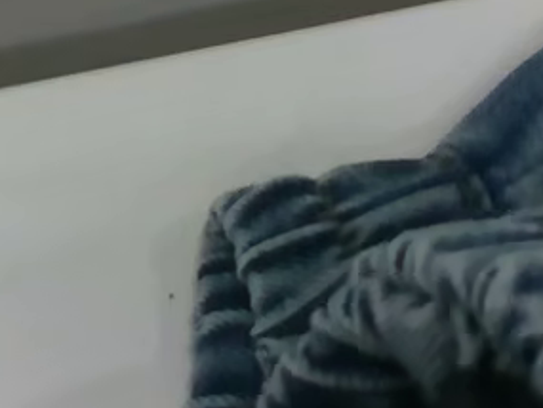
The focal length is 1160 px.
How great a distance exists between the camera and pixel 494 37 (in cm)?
21.6

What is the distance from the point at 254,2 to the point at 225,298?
10.3 cm

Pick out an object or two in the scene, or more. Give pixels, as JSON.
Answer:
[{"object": "gathered band", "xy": [391, 353]}]

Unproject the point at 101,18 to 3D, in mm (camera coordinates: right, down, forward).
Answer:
(-37, -41, 254)

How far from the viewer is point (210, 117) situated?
0.678 ft

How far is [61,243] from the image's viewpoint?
0.196 m

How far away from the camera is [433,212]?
176 mm

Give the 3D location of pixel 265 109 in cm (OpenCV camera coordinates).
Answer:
(-0.1, -1.7, 20.8)

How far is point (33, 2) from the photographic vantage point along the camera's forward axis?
0.814ft

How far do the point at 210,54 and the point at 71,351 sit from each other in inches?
2.42

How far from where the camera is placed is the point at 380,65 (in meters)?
0.212

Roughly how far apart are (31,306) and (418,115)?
0.246ft

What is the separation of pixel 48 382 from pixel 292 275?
0.046 meters

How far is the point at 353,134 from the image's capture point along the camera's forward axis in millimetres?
206

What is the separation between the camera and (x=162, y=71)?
0.211 m
